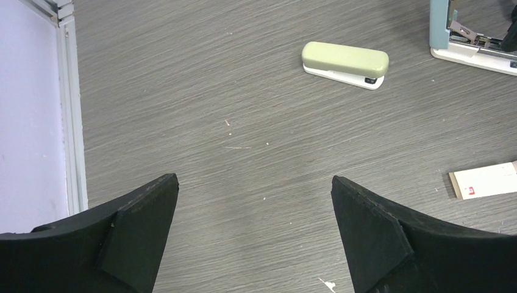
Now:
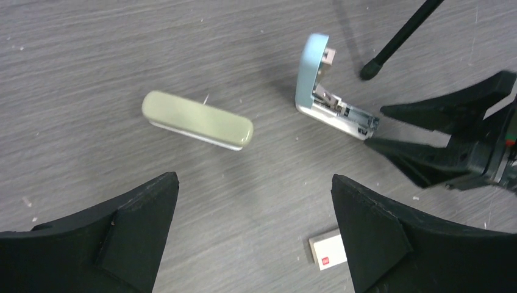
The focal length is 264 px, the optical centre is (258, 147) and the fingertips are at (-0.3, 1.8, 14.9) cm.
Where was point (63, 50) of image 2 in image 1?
[253, 31]
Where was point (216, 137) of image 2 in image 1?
[356, 67]
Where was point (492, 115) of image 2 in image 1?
out of view
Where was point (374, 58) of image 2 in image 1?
out of view
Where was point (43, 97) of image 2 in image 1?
[240, 60]
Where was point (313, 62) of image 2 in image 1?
out of view
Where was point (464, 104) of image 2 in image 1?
out of view
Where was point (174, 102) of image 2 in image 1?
[325, 46]
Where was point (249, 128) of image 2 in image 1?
[384, 59]
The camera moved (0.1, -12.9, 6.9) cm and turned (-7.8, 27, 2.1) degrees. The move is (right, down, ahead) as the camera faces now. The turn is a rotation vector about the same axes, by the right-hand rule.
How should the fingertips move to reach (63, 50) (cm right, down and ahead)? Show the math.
Same point in image 1: (253, 31)
Lens distortion: small
Corrected for the turn = (253, 31) rotated by (7.8, -27, -2.1) degrees = (104, -34)
Disparity in y = -34 - 50 = -84 px
Pixels from centre = -34 - 147 = -181 px
Depth = (focal length · move down - pixels from centre · move ahead) / disparity = (264 · (-12.9) - (-181) · 6.9) / (-84) = (-3405.6 - (-1248.9)) / (-84) = -2156.7 / (-84) = 25.7 cm
Right of the camera ≈ -19.2 cm
Down from the camera ≈ -9.5 cm
Offset = (right, down, depth) - fingertips = (-19.2, -9.5, 25.7) - (-0.3, 1.8, 14.9) = (-18.9, -11.3, 10.8) cm
Would the fingertips close on that exact spot? no
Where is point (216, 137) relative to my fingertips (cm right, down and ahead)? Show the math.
Same point in image 1: (356, 67)
Lens distortion: small
Corrected for the turn = (356, 67) rotated by (7.8, -27, -2.1) degrees = (225, 30)
Disparity in y = 30 - 137 = -107 px
Pixels from centre = 30 - 147 = -117 px
Depth = (focal length · move down - pixels from centre · move ahead) / disparity = (264 · (-12.9) - (-117) · 6.9) / (-107) = (-3405.6 - (-807.3)) / (-107) = -2598.3 / (-107) = 24.3 cm
Right of the camera = (x - centre x) · depth / focal length = (216 - 258) · 24.3 / 264 = -3.9 cm
Down from the camera = (y - centre y) · depth / focal length = (137 - 147) · 24.3 / 264 = -0.9 cm
Offset = (right, down, depth) - fingertips = (-3.9, -0.9, 24.3) - (-0.3, 1.8, 14.9) = (-3.6, -2.7, 9.4) cm
Would the fingertips close on that exact spot? no
